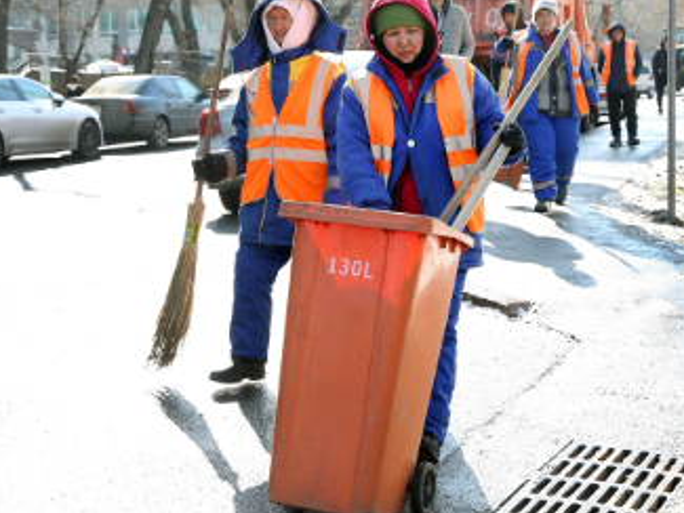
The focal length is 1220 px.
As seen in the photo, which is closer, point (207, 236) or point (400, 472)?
point (400, 472)

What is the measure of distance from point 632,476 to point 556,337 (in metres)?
2.17

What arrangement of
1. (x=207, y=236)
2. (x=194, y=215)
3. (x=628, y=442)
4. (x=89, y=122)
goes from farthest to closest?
(x=89, y=122)
(x=207, y=236)
(x=194, y=215)
(x=628, y=442)

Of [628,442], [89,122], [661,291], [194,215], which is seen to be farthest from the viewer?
[89,122]

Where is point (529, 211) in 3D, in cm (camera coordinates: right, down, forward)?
(169, -41, 1091)

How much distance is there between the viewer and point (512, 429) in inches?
190

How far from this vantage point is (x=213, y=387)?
550 centimetres

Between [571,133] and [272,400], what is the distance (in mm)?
6629

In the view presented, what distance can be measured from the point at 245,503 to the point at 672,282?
4.43 metres

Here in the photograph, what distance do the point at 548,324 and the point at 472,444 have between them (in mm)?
2121

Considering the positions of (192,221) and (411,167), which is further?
(192,221)

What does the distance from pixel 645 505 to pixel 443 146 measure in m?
1.38

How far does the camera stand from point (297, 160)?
200 inches

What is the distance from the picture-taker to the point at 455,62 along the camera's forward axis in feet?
13.8

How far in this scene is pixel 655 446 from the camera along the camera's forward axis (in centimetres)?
458

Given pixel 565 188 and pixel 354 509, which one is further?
pixel 565 188

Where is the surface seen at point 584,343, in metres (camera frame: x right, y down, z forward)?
(1.25, 0.45, 6.22)

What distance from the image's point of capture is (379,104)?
13.6 ft

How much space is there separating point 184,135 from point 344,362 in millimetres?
19100

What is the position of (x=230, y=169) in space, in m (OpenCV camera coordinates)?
(-0.48, -0.38, 5.31)

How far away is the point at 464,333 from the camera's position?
6.46 m

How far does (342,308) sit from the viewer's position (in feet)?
11.8

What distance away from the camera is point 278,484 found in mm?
3764
